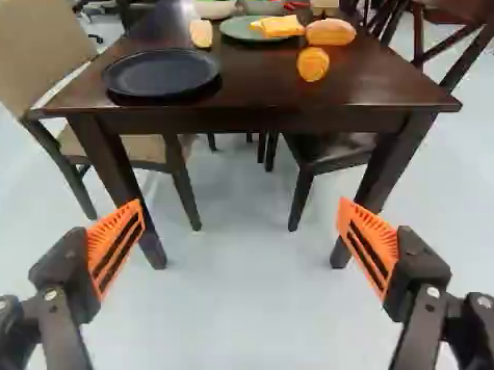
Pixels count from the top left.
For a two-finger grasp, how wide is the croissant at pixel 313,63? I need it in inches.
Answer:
2.6 inches.
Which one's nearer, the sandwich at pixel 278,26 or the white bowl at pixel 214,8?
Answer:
The sandwich.
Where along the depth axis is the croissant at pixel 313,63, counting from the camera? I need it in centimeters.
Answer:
51.4 centimeters.
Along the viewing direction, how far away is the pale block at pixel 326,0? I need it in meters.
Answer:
0.903 meters.
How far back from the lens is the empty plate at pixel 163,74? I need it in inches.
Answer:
21.4 inches.
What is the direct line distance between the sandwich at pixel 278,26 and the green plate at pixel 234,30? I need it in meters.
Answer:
0.139 meters.
